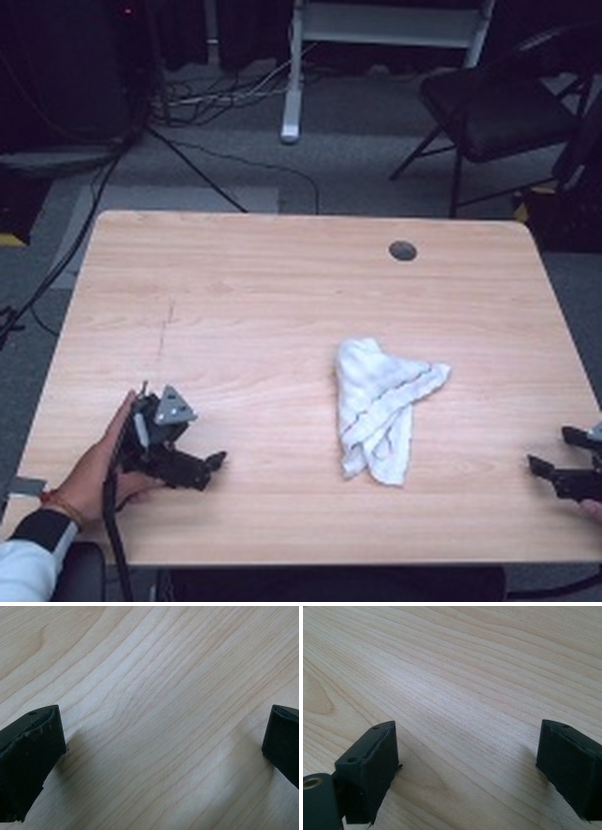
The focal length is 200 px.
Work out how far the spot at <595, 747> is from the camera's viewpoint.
That's 6.4 cm.
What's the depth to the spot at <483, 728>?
It's about 11.4 cm away.
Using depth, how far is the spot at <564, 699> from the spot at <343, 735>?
They're about 13.0 cm apart.
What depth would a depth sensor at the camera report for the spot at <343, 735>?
Depth: 11.1 cm.
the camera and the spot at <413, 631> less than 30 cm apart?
Yes
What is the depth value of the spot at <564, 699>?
Around 12.4 cm.
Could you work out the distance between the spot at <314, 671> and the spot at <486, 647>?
Looks like 11.9 cm.
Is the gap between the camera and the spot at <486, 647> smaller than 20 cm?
Yes
